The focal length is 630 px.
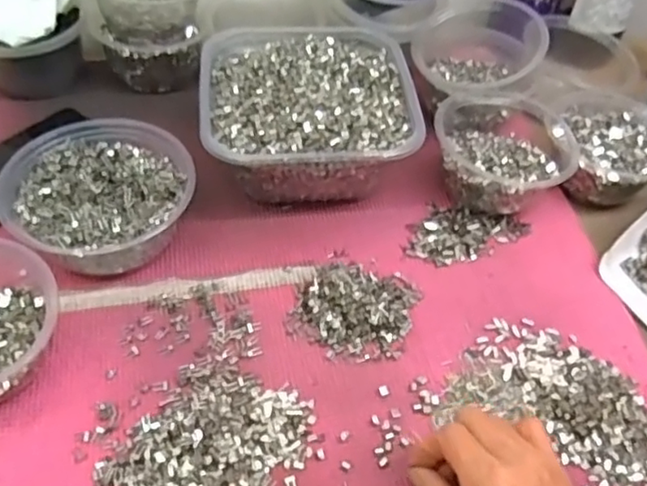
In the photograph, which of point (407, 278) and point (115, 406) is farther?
point (407, 278)

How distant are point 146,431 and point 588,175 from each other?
0.405 metres

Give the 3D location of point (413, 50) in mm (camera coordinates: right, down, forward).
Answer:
(82, -175, 575)

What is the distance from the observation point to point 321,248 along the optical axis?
0.507m

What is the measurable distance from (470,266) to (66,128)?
0.336 meters

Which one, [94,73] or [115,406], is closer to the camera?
[115,406]

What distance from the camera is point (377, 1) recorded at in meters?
0.586

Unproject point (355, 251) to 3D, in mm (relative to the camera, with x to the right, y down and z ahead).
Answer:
(26, 7, 508)

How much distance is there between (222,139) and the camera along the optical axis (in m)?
0.481

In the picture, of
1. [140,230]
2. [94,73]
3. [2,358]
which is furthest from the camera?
[94,73]

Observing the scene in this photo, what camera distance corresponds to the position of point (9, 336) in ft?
1.325

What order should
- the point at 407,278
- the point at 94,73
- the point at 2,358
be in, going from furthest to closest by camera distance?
1. the point at 94,73
2. the point at 407,278
3. the point at 2,358

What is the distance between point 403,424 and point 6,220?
304mm

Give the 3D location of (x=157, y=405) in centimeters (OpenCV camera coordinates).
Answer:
(-10.8, 10.5, 41.2)

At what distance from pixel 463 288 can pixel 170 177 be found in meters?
0.240

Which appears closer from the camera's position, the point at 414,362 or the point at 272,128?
the point at 414,362

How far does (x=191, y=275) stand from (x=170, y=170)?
0.081m

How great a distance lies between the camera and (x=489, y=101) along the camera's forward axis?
0.559m

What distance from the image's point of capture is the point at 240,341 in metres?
0.448

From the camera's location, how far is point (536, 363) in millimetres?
444

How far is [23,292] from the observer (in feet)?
1.404

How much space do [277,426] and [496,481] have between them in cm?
14.6

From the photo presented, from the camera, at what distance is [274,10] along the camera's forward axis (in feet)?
2.178
